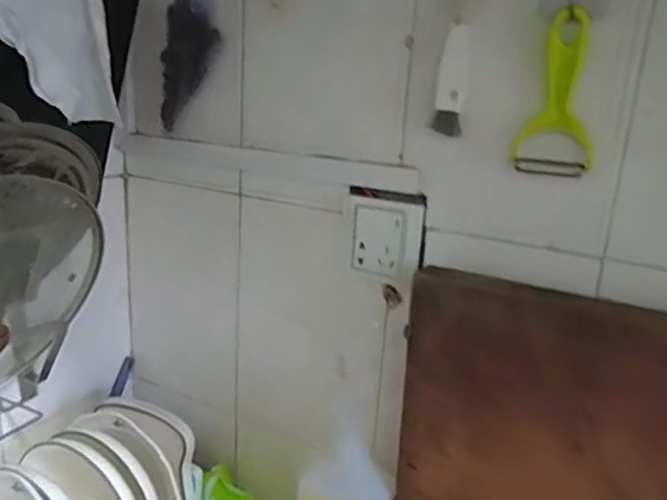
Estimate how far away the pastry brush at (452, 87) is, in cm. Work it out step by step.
Edge pixels: (461, 23), (445, 135)
Real size parallel to the image plane ≈ 10.3 cm
Size in pixels = √((461 − 445)² + (135 − 23)²) = 113 px
Focal length ≈ 590 px
Depth = focal length × real size ÷ size in pixels = 590 × 10.3 ÷ 113 = 53.8 cm
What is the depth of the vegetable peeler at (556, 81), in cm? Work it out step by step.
Edge pixels: (566, 6), (550, 175)
Real size parallel to the image plane ≈ 14.3 cm
Size in pixels = √((566 − 550)² + (175 − 6)²) = 170 px
Depth = focal length × real size ÷ size in pixels = 590 × 14.3 ÷ 170 = 49.6 cm
